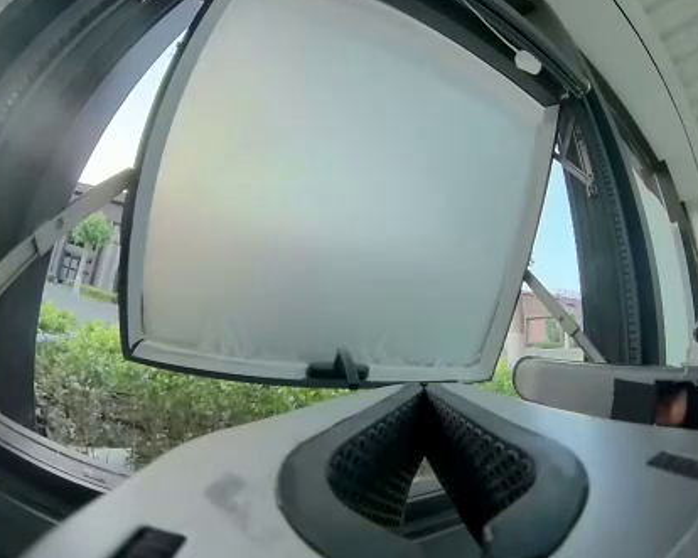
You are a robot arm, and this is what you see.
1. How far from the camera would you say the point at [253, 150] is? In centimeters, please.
Roughly 40 cm.
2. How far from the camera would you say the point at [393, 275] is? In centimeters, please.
Roughly 49 cm.
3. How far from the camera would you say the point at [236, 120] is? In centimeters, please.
Roughly 38 cm.
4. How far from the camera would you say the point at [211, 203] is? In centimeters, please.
Roughly 41 cm.
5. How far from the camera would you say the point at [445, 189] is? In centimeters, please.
Roughly 48 cm.
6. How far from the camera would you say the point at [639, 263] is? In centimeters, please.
Roughly 26 cm.
